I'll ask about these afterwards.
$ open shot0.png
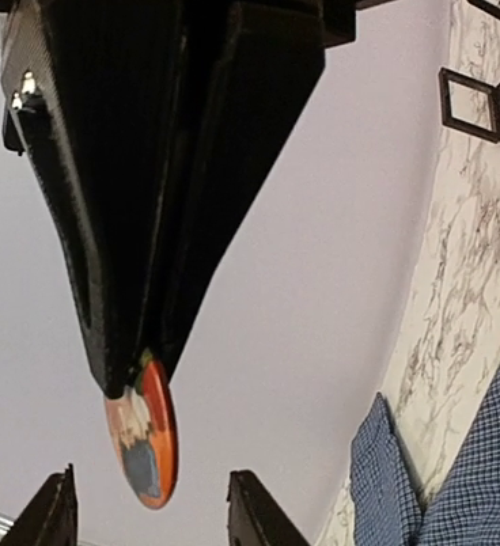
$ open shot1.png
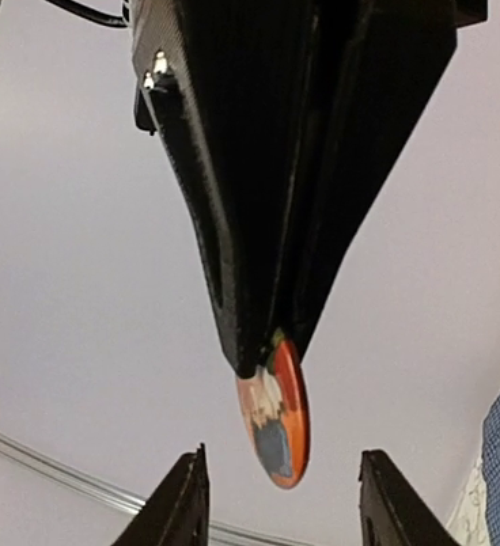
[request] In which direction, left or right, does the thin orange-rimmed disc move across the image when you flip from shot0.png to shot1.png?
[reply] right
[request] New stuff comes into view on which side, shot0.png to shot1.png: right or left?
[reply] left
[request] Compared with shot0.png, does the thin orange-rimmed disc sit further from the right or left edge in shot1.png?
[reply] left
